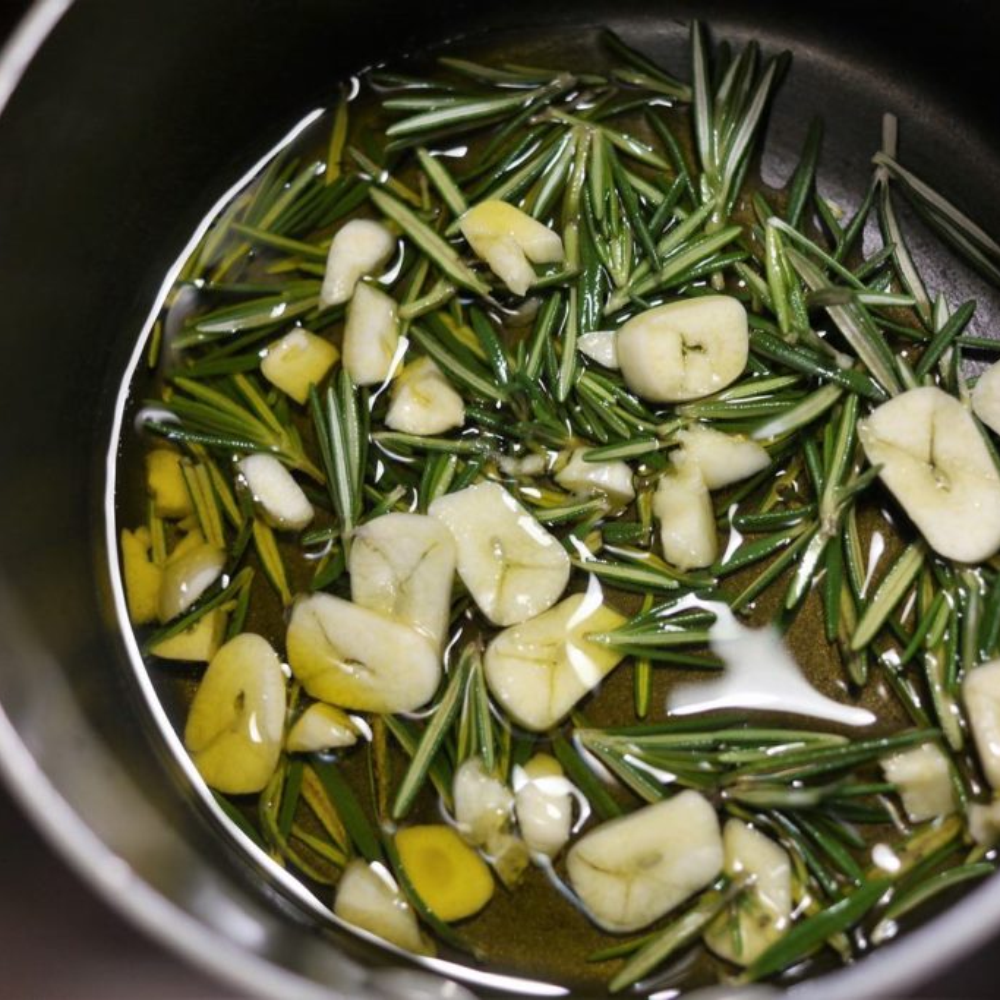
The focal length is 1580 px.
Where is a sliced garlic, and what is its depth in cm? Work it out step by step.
Pixel: (940, 473)
Edges: (892, 398), (993, 554)
Apparent size = √((993 − 892)² + (554 − 398)²) = 186 px
Physical size ≈ 2.2 cm
Distance from the camera = focal length × physical size / apparent size = 1580 × 2.2 / 186 = 18.7 cm
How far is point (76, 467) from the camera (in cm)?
19.9
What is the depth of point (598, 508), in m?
0.189
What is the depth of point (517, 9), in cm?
21.5
